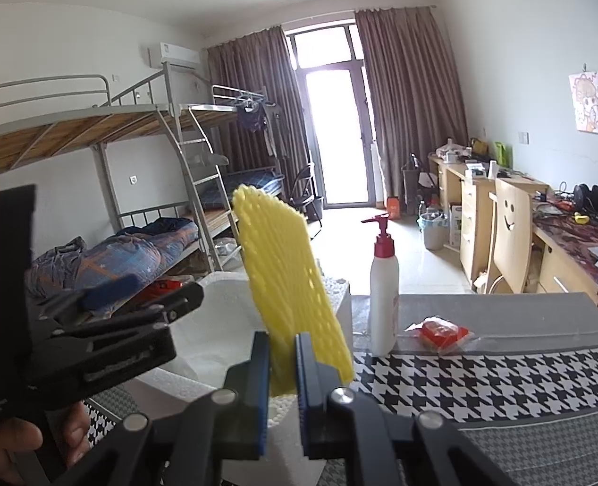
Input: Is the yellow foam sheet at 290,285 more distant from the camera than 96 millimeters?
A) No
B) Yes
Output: B
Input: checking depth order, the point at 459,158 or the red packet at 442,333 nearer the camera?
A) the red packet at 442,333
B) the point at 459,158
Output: A
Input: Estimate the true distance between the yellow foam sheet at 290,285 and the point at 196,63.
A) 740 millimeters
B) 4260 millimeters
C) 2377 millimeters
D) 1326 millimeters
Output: B
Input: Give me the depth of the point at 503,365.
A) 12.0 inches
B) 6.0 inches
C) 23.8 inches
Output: A
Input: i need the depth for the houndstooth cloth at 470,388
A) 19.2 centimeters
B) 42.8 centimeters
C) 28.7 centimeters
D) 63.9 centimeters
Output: C
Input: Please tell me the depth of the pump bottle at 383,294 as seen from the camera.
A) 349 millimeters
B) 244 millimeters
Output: A
